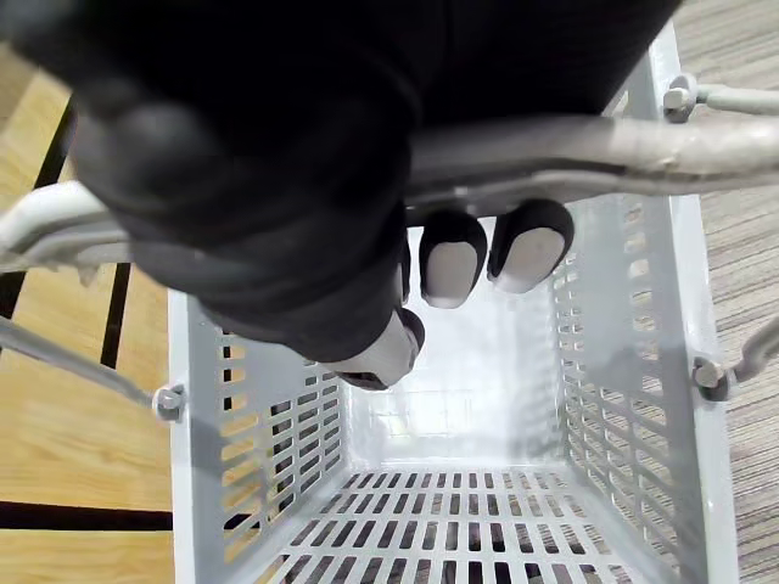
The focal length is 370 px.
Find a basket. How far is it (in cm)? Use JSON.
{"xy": [550, 444], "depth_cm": 35.5}
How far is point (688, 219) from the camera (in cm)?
16.2
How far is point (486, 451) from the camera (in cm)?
36.7
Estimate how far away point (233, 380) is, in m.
0.25
